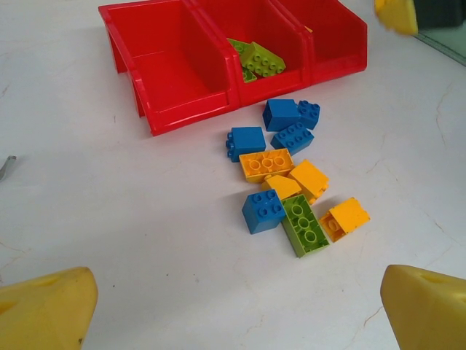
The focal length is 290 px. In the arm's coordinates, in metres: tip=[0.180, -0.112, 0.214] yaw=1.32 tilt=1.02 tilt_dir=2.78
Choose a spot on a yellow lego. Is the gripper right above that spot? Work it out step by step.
Yellow lego: pixel (348, 215)
Going straight down, the gripper lands at: (201, 327)
Gap right in the picture ≈ 0.153 m
Gap up in the picture ≈ 0.107 m
Picture right, in the arm's axes = (cos(yaw), sin(yaw)) = (cos(1.32), sin(1.32)) = (0.248, 0.969)
Picture up, in the arm's axes = (-sin(yaw), cos(yaw)) = (-0.969, 0.248)
Move = gap right × picture right + gap up × picture up = 0.153 × (0.248, 0.969) + 0.107 × (-0.969, 0.248) = (-0.066, 0.175) m
New position = tip + move = (0.180, -0.112) + (-0.066, 0.175) = (0.114, 0.063) m
Length of the move = √((-0.066)² + 0.175²) = 0.187 m
Lined up (within 0.02 m)? 0.187 ≥ 0.02, so no
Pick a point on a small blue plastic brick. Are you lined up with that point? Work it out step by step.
Small blue plastic brick: pixel (263, 208)
Going straight down, the gripper lands at: (201, 327)
Gap right in the picture ≈ 0.053 m
Gap up in the picture ≈ 0.106 m
Picture right, in the arm's axes = (cos(yaw), sin(yaw)) = (cos(1.32), sin(1.32)) = (0.248, 0.969)
Picture up, in the arm's axes = (-sin(yaw), cos(yaw)) = (-0.969, 0.248)
Move = gap right × picture right + gap up × picture up = 0.053 × (0.248, 0.969) + 0.106 × (-0.969, 0.248) = (-0.090, 0.078) m
New position = tip + move = (0.180, -0.112) + (-0.090, 0.078) = (0.090, -0.034) m
Length of the move = √((-0.090)² + 0.078²) = 0.119 m
Lined up (within 0.02 m)? 0.119 ≥ 0.02, so no
